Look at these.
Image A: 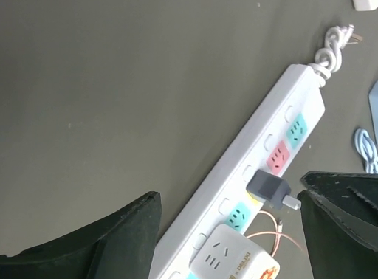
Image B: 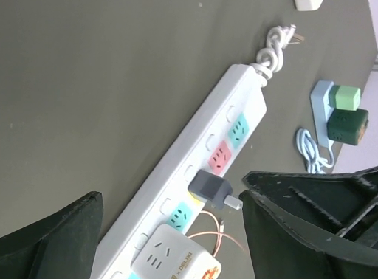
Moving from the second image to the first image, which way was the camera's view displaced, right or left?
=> left
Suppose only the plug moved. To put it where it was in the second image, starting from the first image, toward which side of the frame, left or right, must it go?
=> left
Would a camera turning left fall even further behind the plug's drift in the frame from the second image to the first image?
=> yes
